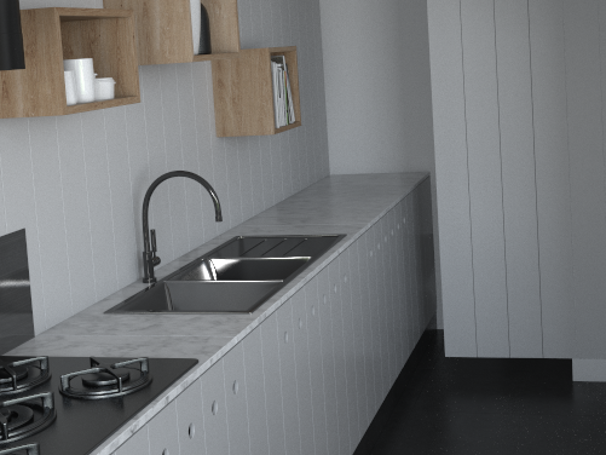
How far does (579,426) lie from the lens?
4.43 meters

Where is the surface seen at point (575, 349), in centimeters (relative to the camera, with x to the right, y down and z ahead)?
(126, 56, 496)

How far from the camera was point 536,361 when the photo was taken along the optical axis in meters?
5.32

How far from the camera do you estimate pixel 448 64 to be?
4.88 meters

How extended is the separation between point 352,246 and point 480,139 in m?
1.15

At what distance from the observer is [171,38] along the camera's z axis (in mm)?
3280

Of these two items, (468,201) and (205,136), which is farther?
(468,201)

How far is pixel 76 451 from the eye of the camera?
2.05m

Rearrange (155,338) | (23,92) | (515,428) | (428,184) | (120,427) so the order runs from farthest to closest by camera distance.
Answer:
(428,184), (515,428), (155,338), (23,92), (120,427)

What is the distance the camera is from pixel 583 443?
14.0 ft

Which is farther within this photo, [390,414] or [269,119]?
[390,414]

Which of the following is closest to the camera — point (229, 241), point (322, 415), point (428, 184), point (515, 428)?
point (322, 415)

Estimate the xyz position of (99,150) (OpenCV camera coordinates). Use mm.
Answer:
(-627, -238, 3300)

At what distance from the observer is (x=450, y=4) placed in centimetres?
482

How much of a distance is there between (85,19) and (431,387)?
2.75 metres

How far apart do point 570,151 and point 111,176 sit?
231 centimetres

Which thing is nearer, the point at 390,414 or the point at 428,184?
the point at 390,414

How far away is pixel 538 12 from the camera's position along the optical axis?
473 cm

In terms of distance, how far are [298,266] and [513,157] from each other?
5.06ft

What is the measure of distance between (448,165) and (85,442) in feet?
10.3

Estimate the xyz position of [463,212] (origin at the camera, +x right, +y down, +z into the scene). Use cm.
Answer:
(75, -7, 499)

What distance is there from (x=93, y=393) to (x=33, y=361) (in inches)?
10.3

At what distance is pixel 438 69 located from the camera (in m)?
4.89
